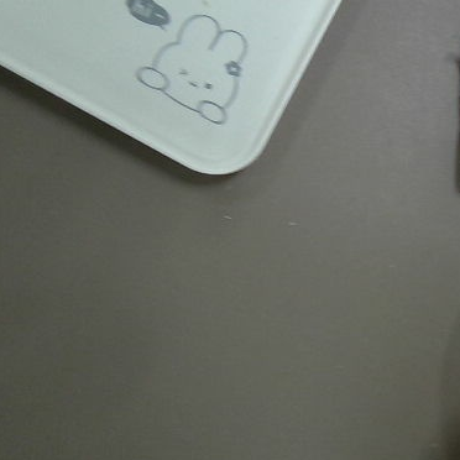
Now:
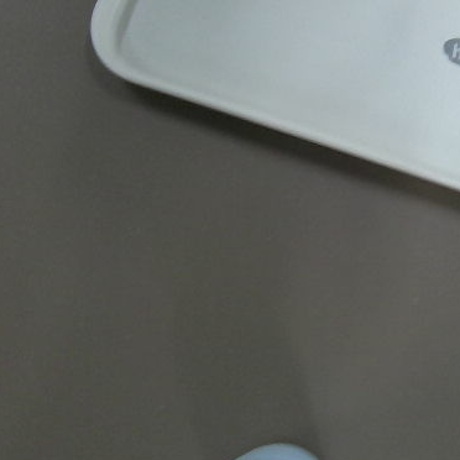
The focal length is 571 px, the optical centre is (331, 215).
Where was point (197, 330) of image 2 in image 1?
out of view
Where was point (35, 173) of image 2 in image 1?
out of view
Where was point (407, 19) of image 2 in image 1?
out of view
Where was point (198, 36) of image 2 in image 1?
out of view
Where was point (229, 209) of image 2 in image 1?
out of view
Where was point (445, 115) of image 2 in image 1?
[114, 59]
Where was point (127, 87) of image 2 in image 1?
out of view
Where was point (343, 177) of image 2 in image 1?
[3, 93]
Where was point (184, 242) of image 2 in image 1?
out of view
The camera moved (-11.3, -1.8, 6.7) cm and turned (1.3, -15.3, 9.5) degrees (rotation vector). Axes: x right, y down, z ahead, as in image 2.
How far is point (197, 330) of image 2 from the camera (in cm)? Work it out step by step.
Match in image 1: out of view, so can't triangulate
Depth ≈ 29.8 cm
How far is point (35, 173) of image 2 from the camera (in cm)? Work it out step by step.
Match in image 1: out of view, so can't triangulate
Depth ≈ 31.2 cm
